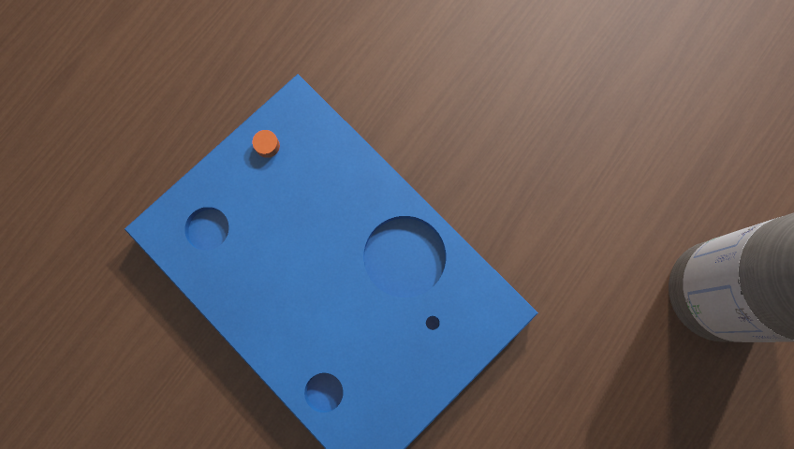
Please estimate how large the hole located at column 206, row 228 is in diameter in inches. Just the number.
0.7
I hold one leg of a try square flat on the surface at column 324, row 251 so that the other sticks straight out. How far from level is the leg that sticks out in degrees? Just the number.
90
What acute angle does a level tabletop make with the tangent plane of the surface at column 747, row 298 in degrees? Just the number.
89
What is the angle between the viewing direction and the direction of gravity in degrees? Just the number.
10
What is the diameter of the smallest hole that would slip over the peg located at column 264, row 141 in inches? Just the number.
0.4
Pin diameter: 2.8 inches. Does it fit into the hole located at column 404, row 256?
No
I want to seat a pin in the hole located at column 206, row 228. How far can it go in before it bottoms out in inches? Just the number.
0.2
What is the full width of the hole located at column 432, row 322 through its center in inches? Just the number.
0.2
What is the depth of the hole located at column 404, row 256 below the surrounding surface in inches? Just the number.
0.2
